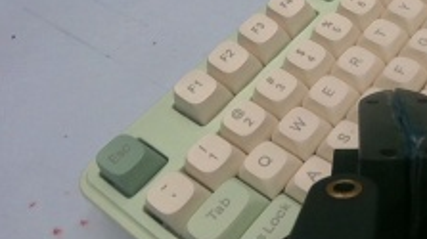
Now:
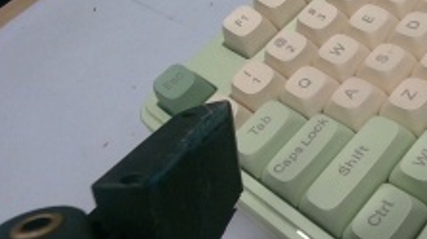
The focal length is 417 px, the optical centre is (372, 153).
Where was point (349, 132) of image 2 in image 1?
hidden
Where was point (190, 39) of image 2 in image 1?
[131, 83]
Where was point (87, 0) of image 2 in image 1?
[3, 25]
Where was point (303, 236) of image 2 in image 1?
out of view
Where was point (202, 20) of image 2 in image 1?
[143, 61]
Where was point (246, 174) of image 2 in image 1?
out of view
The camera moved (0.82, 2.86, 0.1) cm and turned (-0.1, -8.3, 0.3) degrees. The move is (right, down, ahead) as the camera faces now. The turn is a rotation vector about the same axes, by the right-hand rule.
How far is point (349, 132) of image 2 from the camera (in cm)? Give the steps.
Match in image 1: hidden, so can't triangulate
Depth by eye ≈ 14.1 cm
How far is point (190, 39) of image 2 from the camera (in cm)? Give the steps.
Match in image 1: (131, 83)
Lens distortion: small
Corrected for the turn = (131, 83) rotated by (0.1, 8.3, -0.3) degrees = (205, 88)
Disparity in y = 88 - 39 = 49 px
Pixels from centre = 88 - 153 = -65 px
Depth = (focal length * move down - pixels from centre * move ahead) / disparity = (417 * 2.86 - (-65) * 0.1) / 49 = (1192.62 - (-6.5)) / 49 = 1199.12 / 49 = 24.5 cm
